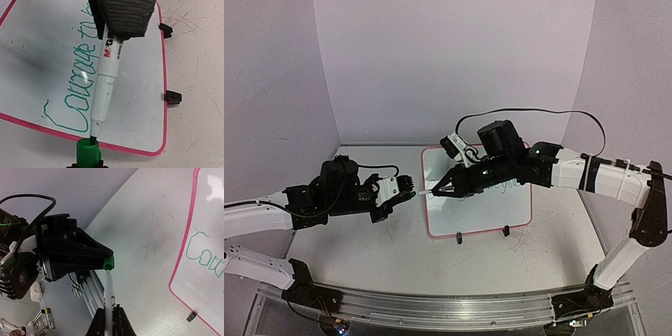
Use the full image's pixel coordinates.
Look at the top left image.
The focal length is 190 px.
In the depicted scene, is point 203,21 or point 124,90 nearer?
point 124,90

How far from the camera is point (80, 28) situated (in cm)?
28.2

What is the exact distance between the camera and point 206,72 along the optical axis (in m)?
0.33

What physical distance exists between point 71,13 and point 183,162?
0.29 meters

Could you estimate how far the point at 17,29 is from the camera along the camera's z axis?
0.23 metres

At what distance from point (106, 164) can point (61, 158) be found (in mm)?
105

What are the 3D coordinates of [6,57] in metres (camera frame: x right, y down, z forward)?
(-0.130, -0.033, 0.212)

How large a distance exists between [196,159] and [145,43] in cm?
21.4

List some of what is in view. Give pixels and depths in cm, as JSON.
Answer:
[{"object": "cap", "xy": [88, 153], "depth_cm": 8.8}, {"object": "marker", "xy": [108, 64], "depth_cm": 8.5}]

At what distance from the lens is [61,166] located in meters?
0.36

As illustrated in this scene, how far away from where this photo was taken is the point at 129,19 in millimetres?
80

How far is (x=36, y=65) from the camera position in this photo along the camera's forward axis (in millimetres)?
228

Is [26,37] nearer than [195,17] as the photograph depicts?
Yes

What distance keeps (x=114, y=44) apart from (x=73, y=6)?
0.799ft

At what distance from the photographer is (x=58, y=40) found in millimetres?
256

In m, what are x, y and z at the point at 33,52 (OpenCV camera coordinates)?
(-0.101, -0.040, 0.232)

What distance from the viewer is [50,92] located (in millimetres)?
224

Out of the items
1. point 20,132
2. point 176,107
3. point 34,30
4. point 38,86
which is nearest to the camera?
point 38,86
